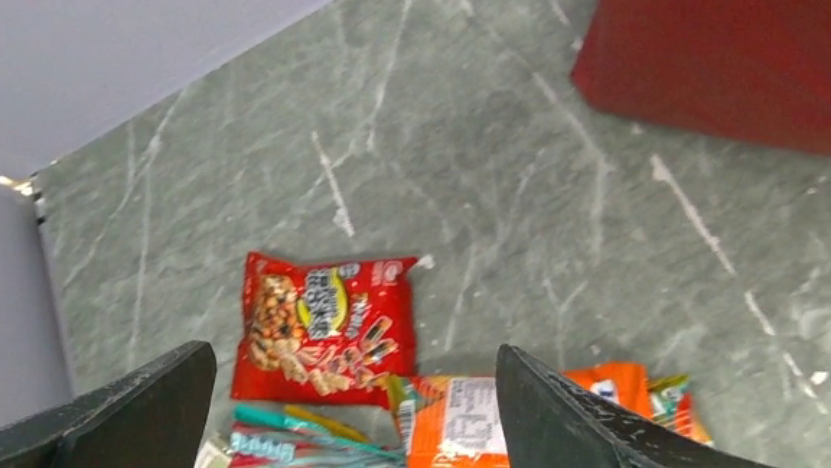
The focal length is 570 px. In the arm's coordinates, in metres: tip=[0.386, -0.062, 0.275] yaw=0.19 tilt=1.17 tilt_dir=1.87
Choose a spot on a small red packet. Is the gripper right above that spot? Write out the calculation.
Small red packet: at (329, 328)
Spot straight below the gripper: (473, 416)
Error right in the picture ~ -0.102 m
Error up in the picture ~ 0.063 m
Picture right, in the arm's axes = (cos(yaw), sin(yaw)) = (cos(0.19), sin(0.19)) = (0.982, 0.189)
Picture up, in the arm's axes = (-sin(yaw), cos(yaw)) = (-0.189, 0.982)
Move = error right * picture right + error up * picture up = -0.102 * (0.982, 0.189) + 0.063 * (-0.189, 0.982) = (-0.112, 0.043) m
Goal = tip + move = (0.386, -0.062) + (-0.112, 0.043) = (0.274, -0.019) m
Distance to move = sqrt((-0.112)**2 + 0.043**2) = 0.120 m
Lined up (within 0.02 m)? 0.120 >= 0.02, so no
